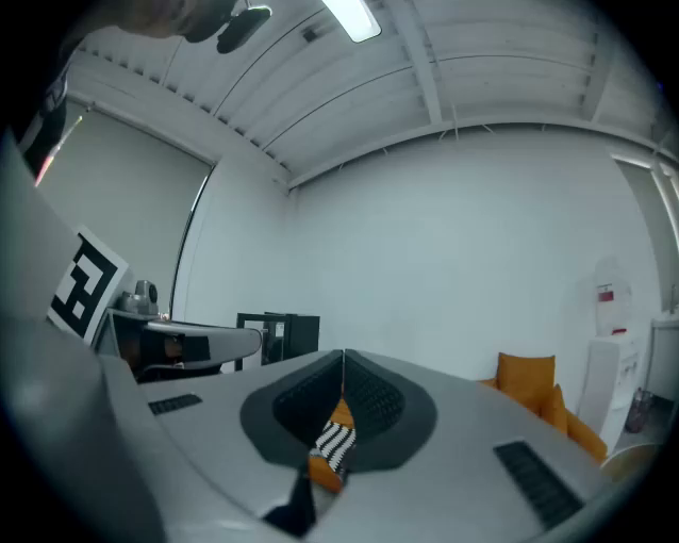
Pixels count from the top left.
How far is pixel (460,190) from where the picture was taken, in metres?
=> 0.991 m
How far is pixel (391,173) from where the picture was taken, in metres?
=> 1.347 m
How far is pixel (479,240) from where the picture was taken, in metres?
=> 0.879 m
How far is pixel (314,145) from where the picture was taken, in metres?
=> 1.550 m
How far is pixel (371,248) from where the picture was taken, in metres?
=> 1.305 m
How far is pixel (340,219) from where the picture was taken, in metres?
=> 1.551 m
